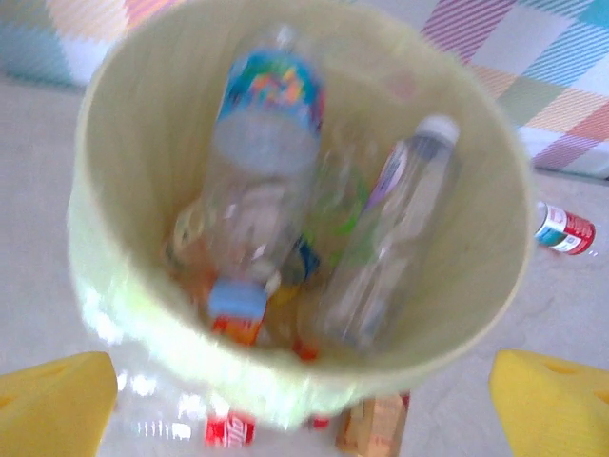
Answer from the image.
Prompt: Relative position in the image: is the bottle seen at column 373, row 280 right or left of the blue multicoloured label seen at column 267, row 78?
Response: Right

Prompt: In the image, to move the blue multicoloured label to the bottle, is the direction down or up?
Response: Down

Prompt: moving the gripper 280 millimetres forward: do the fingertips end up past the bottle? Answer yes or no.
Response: Yes

